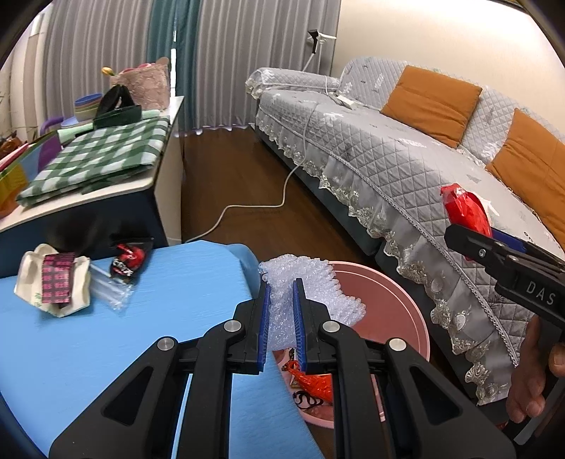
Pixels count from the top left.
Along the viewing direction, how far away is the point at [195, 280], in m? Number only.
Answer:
0.24
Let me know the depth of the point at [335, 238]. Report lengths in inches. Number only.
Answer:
32
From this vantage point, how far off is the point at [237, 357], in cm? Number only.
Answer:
6
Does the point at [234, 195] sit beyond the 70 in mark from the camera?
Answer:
no
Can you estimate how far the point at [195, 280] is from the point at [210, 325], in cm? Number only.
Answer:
6
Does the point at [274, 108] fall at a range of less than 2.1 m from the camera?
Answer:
yes
